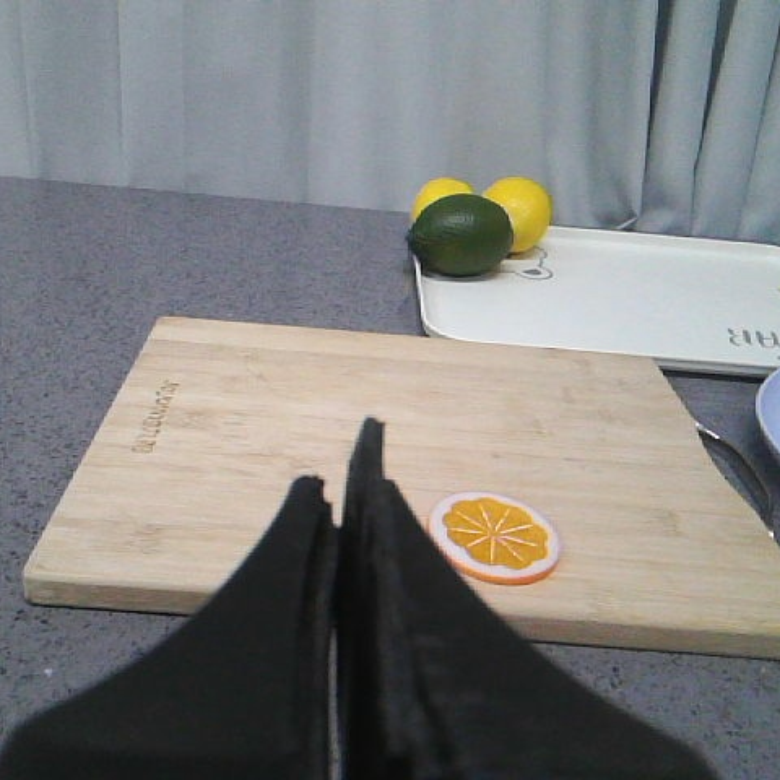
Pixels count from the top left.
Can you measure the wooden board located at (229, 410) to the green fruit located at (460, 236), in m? 0.28 m
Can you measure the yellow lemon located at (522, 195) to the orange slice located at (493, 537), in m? 0.43 m
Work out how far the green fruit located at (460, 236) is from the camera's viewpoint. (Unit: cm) 64 cm
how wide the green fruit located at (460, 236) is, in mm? 85 mm
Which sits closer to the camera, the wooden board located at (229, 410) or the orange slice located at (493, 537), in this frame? The orange slice
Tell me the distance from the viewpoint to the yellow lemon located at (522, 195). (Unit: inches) 28 in
